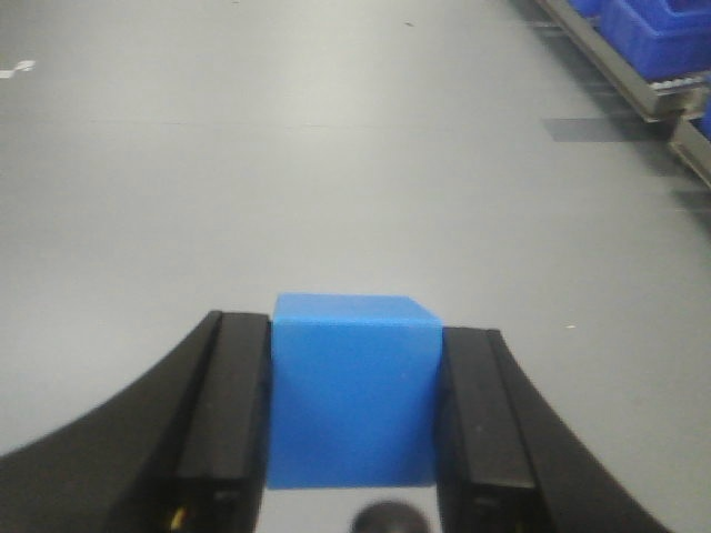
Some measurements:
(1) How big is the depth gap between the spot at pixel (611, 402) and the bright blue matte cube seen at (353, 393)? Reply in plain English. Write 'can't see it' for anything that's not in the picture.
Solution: 107.0 cm behind.
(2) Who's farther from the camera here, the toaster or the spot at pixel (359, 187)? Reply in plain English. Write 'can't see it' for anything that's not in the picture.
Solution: can't see it
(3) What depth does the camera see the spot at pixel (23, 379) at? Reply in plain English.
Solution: 110.2 cm or so.
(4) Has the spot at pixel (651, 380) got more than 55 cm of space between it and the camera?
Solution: yes
